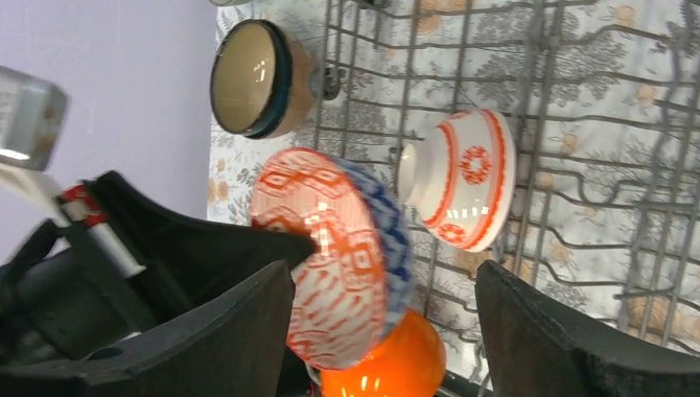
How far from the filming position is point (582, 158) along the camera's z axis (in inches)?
12.25

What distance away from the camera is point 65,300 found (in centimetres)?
22.2

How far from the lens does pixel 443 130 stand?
0.33 metres

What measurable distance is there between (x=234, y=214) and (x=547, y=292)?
46.1 cm

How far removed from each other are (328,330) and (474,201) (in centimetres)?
13.4

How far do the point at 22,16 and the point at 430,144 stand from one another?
0.55 meters

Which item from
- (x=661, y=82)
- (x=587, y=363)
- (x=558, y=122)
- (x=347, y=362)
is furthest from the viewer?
(x=558, y=122)

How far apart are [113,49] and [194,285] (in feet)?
1.74

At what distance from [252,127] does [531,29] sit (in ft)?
0.94

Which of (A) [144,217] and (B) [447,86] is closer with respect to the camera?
(A) [144,217]

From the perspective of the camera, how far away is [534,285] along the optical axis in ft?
1.19

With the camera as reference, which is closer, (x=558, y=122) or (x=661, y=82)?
(x=661, y=82)

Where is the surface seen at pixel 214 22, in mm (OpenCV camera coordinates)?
(-214, -280, 747)

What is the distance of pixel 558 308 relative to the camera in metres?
0.10

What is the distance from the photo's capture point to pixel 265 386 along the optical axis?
0.11 meters

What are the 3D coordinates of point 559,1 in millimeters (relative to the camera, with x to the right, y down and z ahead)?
(164, -154, 344)

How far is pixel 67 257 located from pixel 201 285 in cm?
6.4

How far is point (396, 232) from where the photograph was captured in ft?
0.65

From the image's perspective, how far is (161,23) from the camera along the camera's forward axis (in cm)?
69.1

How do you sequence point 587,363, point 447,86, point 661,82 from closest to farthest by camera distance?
point 587,363 < point 661,82 < point 447,86

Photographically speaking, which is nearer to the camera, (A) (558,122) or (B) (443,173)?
(B) (443,173)

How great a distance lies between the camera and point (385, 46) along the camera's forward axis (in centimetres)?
46.9

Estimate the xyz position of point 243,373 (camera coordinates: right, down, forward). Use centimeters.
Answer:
(-2.2, 3.7, 9.7)
